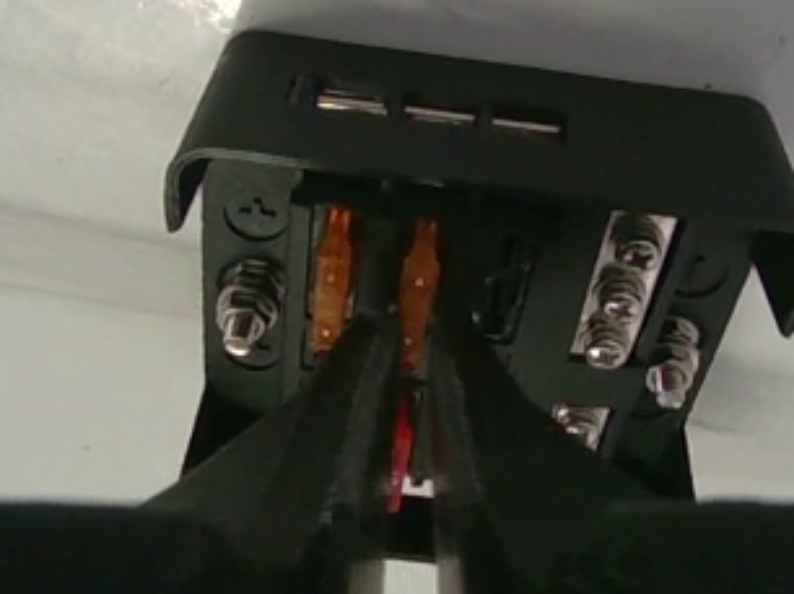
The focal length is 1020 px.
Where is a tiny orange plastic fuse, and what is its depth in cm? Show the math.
Pixel: (419, 276)
Endpoints: (411, 372), (426, 222)
Size in the image = √((426 − 411)² + (372 − 222)²) = 151 px
Real size ≈ 2.3 cm
Distance = focal length × real size / size in the image = 1020 × 2.3 / 151 = 15.5 cm
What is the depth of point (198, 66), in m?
0.16
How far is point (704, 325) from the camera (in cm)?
16.5
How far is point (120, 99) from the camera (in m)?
0.17
